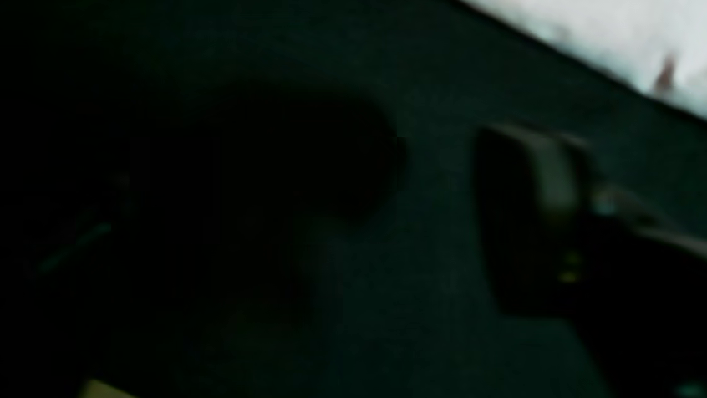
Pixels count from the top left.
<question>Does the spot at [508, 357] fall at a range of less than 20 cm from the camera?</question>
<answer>Yep.</answer>
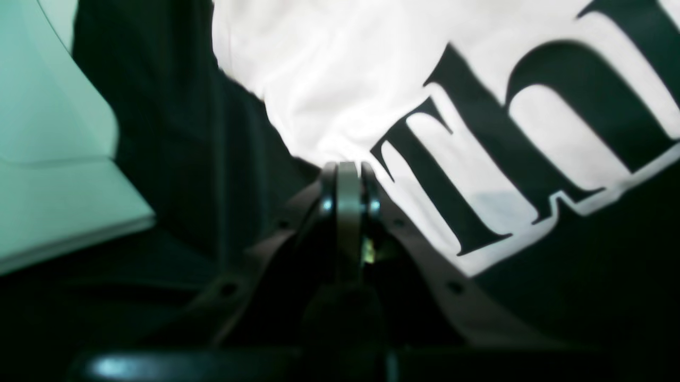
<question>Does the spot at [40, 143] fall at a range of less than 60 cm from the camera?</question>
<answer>Yep.</answer>
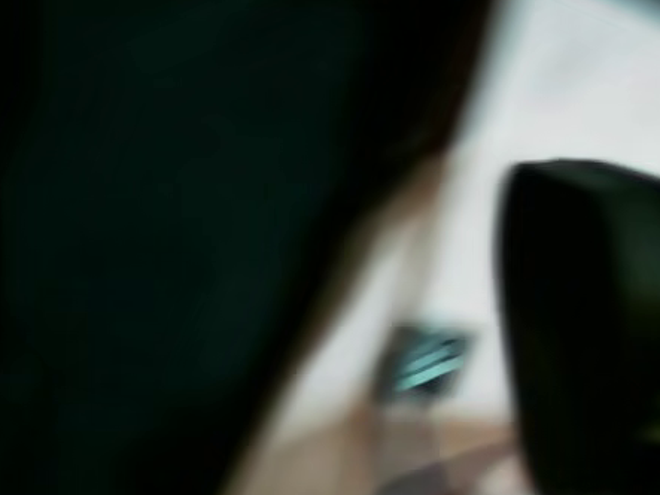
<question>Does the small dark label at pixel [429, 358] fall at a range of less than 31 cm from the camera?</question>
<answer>Yep.</answer>
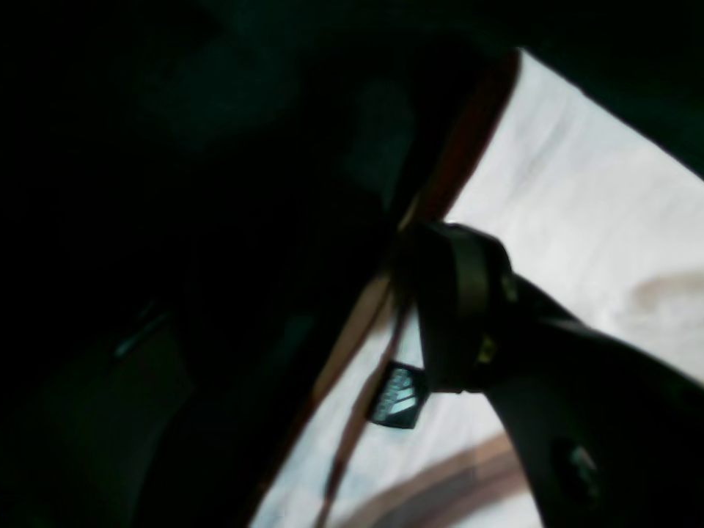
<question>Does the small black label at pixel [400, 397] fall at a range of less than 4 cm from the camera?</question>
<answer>Nope.</answer>
